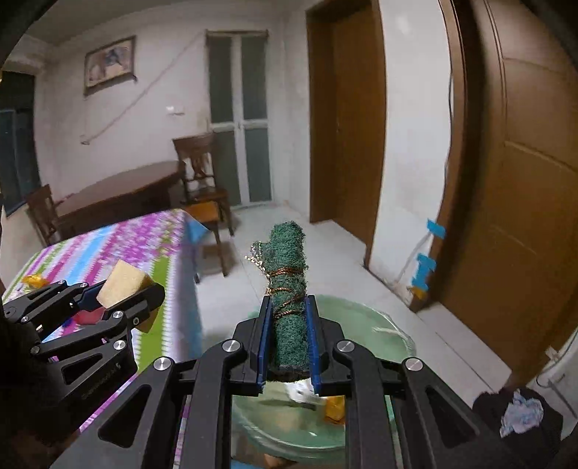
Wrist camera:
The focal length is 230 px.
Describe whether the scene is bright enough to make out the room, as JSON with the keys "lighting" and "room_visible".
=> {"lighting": "bright", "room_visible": true}
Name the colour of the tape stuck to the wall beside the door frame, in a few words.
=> Bright blue.
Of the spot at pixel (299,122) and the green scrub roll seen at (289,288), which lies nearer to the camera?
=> The green scrub roll seen at (289,288), by the look of it.
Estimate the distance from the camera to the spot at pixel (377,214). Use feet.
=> I'd say 4.4 feet.
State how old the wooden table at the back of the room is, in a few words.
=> Can't tell from the photo.
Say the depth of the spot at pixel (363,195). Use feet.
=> The spot at pixel (363,195) sits about 5.7 feet away.
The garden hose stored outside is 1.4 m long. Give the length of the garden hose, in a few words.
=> 1.4 m
